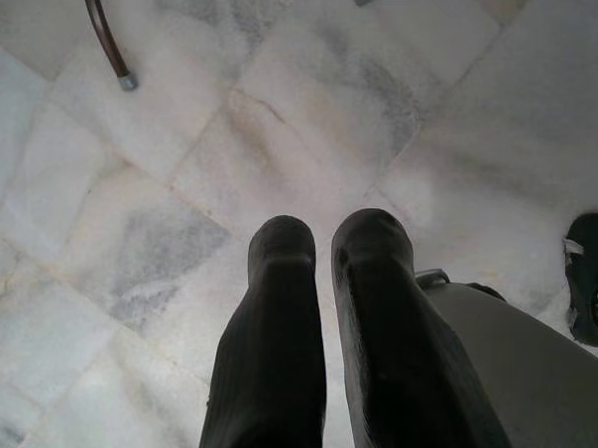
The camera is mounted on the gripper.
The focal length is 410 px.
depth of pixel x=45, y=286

It's 67.5cm away.

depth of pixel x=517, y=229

It's 56.7cm away.

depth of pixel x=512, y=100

It's 55.6cm away.

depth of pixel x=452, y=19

It's 55.7cm away.

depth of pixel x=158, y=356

It's 65.8cm away.

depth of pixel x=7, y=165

It's 66.5cm away.

